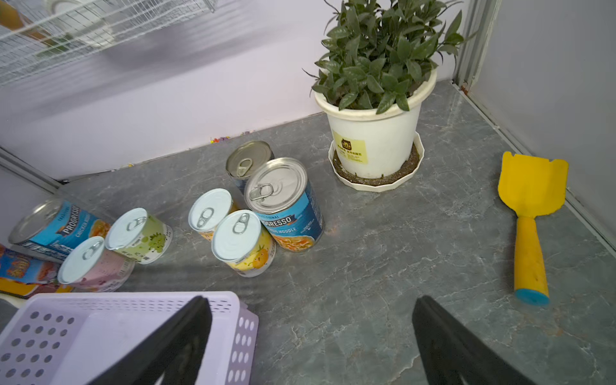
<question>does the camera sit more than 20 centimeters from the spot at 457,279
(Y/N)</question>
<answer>Y.</answer>
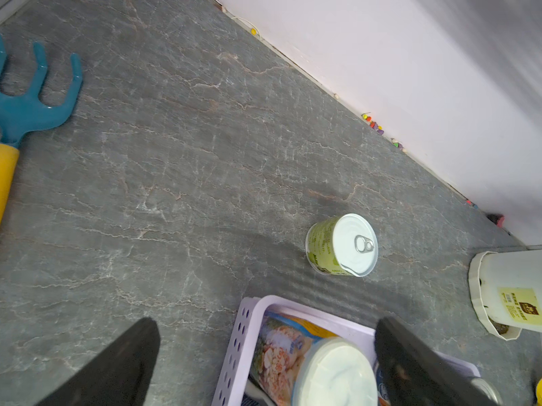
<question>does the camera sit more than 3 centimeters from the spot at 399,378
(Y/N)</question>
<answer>Y.</answer>
